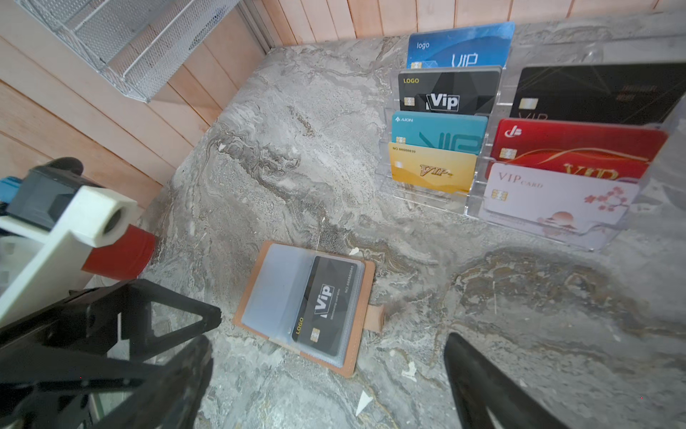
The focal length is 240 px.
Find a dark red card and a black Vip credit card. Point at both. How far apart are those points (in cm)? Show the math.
Dark red card: pixel (604, 151), depth: about 16.9 cm
Black Vip credit card: pixel (456, 91), depth: about 21.9 cm
Offset in the image plane: about 10.0 cm
Depth offset = 21.9 - 16.9 = 5.0 cm
Straight-line distance = sqrt(offset in the image plane^2 + depth offset^2) = sqrt(10.0^2 + 5.0^2) = 11.2 cm
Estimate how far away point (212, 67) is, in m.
0.609
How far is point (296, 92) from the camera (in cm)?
49.3
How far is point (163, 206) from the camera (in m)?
0.503
